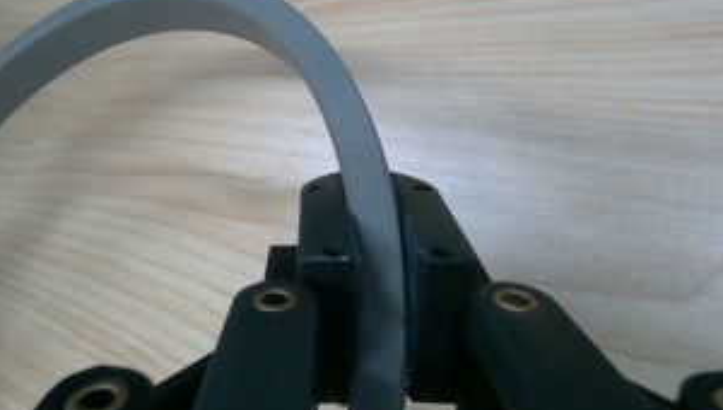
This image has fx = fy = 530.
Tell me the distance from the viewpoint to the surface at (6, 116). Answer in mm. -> about 180 mm
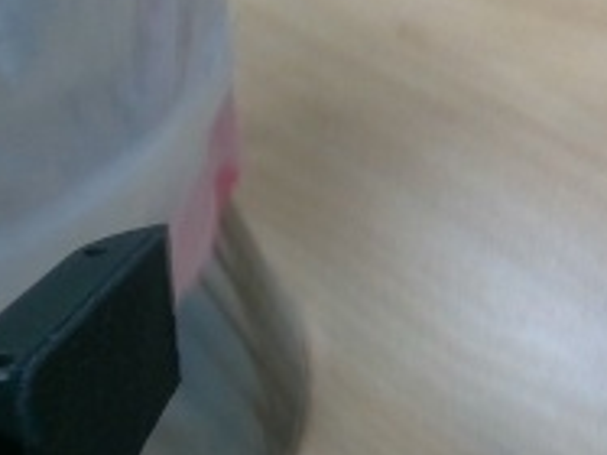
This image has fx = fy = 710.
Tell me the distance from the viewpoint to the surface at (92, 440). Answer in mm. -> about 77 mm
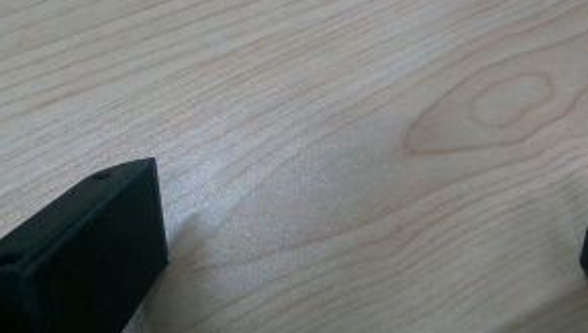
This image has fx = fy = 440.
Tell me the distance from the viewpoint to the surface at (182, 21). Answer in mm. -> about 128 mm
